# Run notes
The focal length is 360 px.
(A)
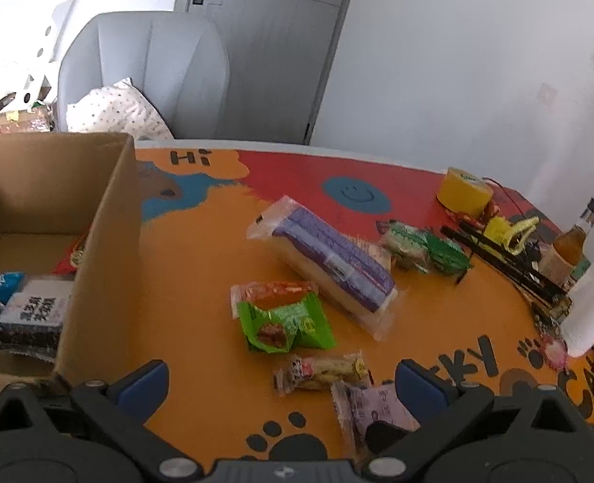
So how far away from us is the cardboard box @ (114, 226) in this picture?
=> It's 7.3 inches away.
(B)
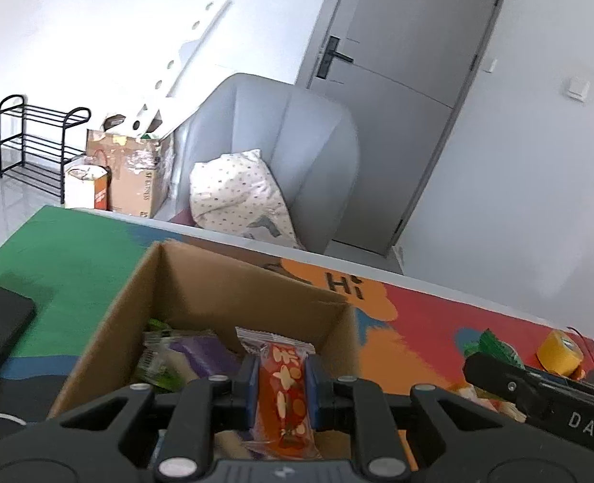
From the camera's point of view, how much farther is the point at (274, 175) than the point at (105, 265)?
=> My estimate is 25.7 inches.
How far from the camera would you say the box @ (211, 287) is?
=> Roughly 10.5 inches.
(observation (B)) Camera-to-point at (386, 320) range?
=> Its depth is about 17.2 inches.
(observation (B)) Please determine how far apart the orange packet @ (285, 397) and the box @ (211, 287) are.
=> It comes to 6.1 inches.
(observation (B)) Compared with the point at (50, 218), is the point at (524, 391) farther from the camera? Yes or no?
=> No.
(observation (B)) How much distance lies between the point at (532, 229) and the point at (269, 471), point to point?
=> About 51.8 inches, straight-line.
